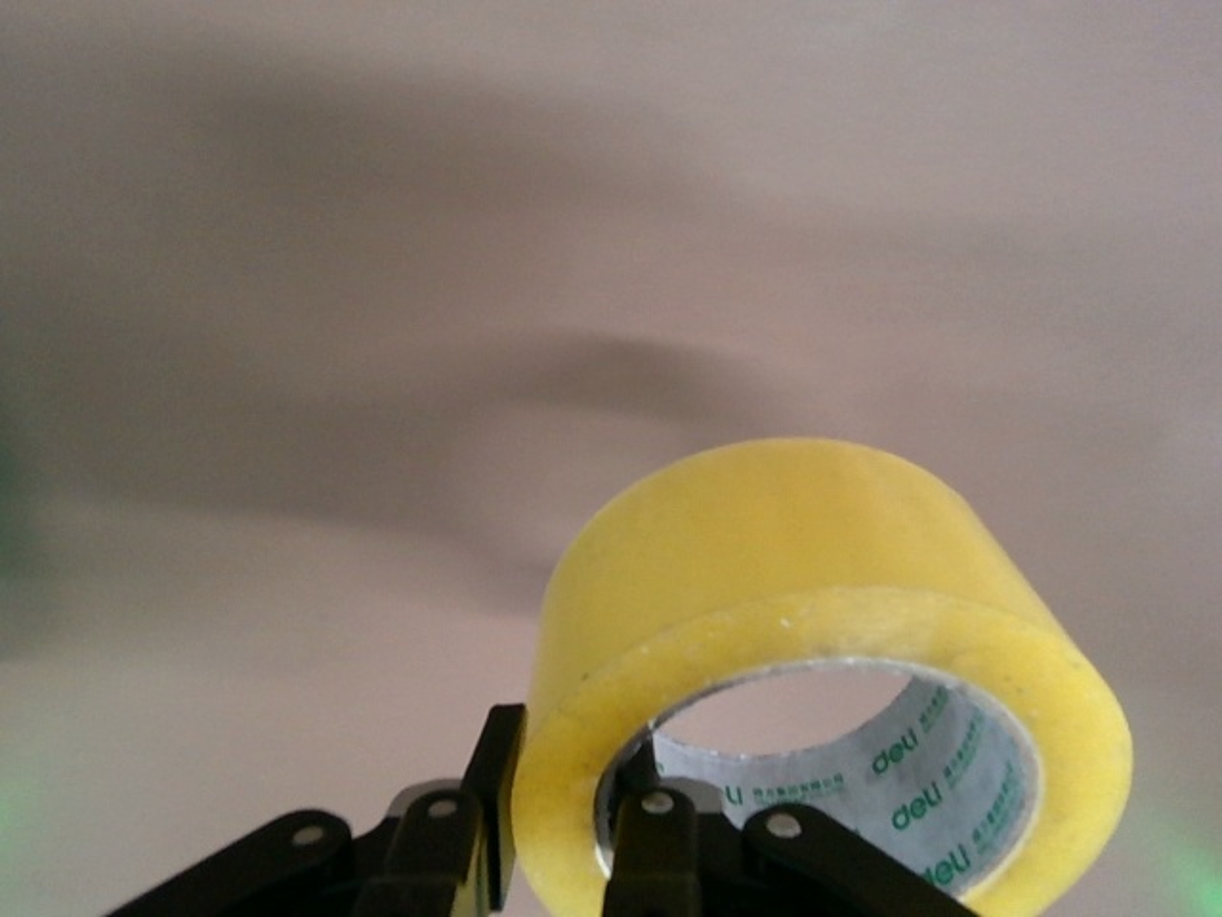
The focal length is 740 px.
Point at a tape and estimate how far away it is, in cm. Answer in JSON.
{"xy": [760, 558], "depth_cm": 11.2}
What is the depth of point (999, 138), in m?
0.215
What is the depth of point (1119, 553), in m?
0.306
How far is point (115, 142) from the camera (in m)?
0.203
